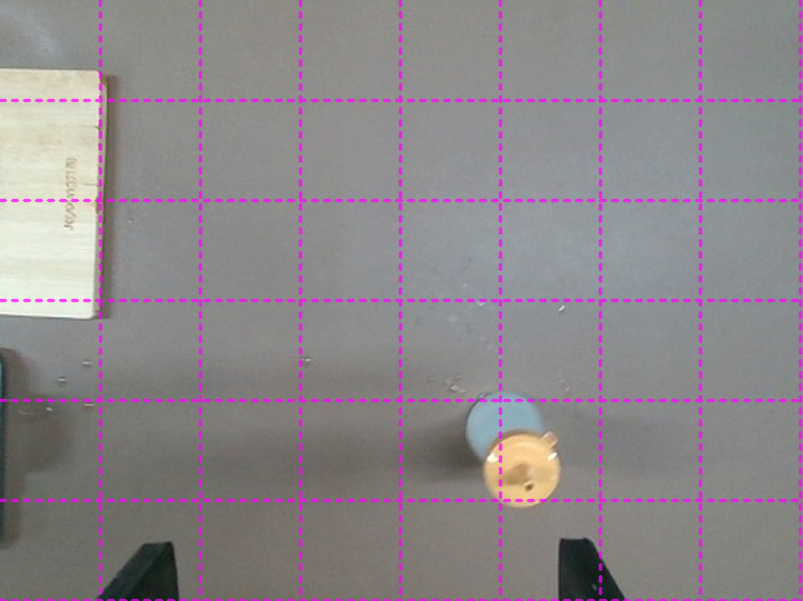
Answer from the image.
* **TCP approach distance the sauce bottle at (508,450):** 30 cm
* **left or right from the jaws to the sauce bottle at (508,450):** right
